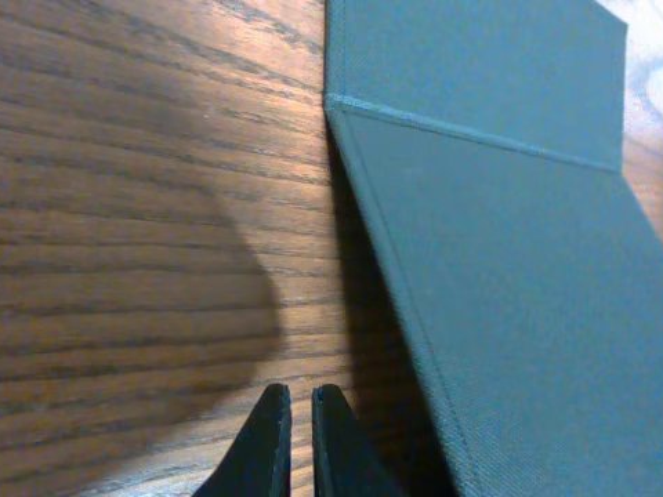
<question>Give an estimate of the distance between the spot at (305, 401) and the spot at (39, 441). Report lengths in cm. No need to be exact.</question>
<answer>approximately 6 centimetres</answer>
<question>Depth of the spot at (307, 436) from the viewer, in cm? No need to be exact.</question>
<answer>approximately 12 centimetres</answer>
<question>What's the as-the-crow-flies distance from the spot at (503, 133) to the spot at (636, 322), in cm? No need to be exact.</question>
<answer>approximately 8 centimetres</answer>
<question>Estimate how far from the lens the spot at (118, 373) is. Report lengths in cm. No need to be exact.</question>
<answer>approximately 9 centimetres</answer>
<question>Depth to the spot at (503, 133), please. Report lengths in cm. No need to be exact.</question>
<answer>approximately 17 centimetres</answer>
